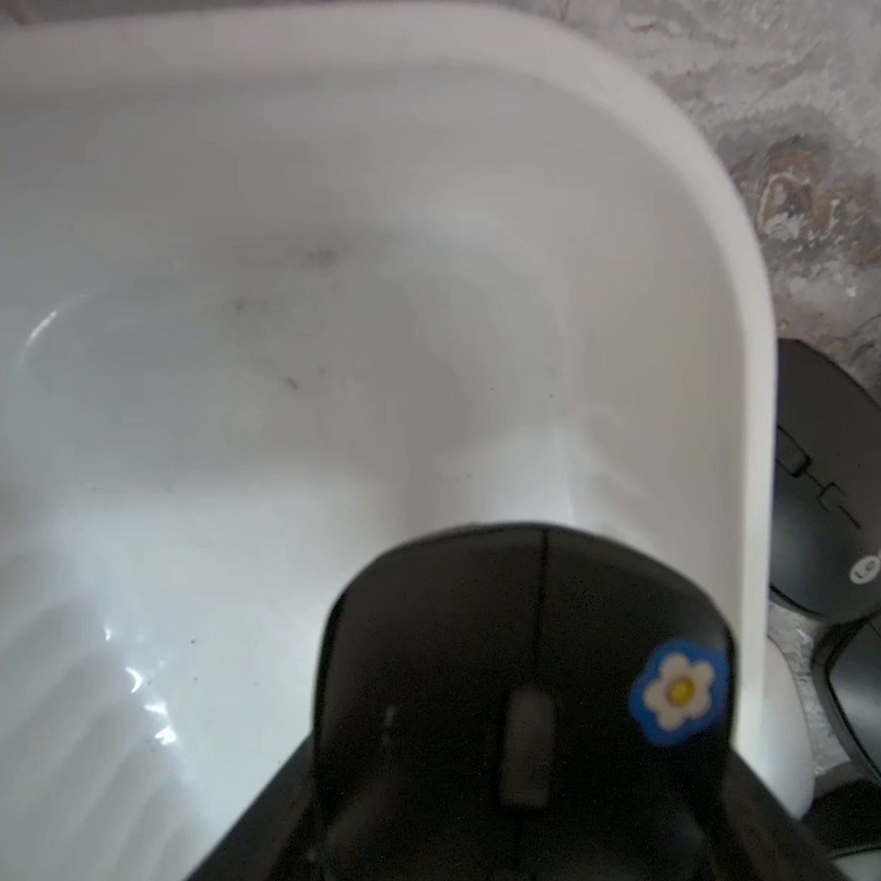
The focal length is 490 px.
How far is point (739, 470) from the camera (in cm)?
8.5
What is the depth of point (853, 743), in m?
0.186
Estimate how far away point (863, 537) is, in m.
0.143
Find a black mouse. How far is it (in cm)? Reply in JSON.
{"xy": [855, 497], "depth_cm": 14.1}
